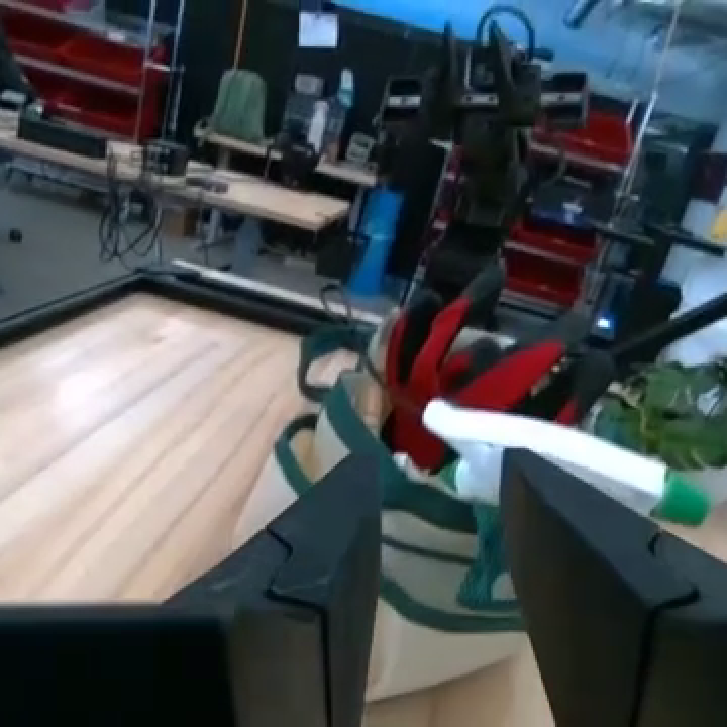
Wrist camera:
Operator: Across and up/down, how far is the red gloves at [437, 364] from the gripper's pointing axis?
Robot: 15mm right, 53mm down
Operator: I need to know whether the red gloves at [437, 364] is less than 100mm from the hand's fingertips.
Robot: No
